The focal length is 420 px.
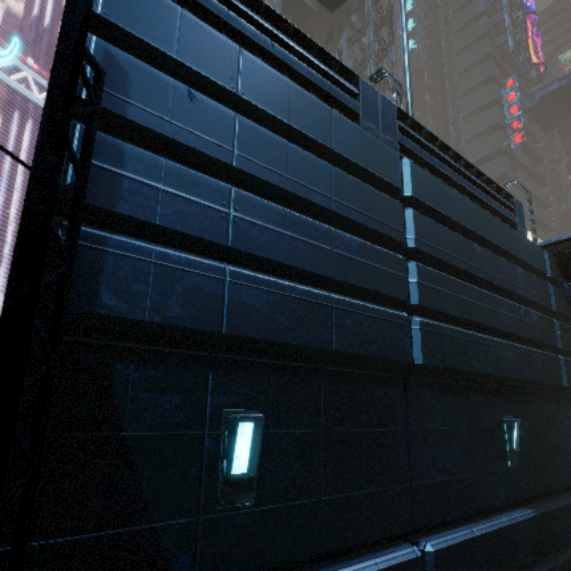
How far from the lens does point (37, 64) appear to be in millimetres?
3825

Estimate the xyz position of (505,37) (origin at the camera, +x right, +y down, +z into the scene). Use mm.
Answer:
(23753, -26505, 45003)

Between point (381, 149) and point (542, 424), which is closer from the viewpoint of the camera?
point (381, 149)

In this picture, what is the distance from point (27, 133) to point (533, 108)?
53657 millimetres

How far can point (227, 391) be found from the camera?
436 cm

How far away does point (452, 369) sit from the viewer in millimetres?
6630

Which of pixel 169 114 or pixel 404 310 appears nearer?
pixel 169 114

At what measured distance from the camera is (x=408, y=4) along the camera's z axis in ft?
179

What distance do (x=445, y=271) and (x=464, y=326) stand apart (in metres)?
1.04

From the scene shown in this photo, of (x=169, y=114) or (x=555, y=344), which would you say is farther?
(x=555, y=344)

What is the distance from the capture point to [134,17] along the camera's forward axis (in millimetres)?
4517

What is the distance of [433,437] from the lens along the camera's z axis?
6.23 meters

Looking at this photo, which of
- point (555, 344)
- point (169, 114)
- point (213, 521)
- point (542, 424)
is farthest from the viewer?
point (555, 344)

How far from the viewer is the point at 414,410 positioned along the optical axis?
611 cm

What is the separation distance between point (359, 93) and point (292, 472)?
612 cm

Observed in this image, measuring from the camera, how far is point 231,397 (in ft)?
14.3

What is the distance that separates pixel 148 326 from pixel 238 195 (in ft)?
5.77

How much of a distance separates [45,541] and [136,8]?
4818mm

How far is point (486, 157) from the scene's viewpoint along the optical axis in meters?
43.8

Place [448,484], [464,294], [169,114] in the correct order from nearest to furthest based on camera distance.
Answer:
1. [169,114]
2. [448,484]
3. [464,294]

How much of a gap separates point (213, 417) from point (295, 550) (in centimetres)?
172

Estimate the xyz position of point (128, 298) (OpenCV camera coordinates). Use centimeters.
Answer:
(-132, 12, 378)

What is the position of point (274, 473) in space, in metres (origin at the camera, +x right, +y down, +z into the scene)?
(-0.11, 2.01, 4.44)
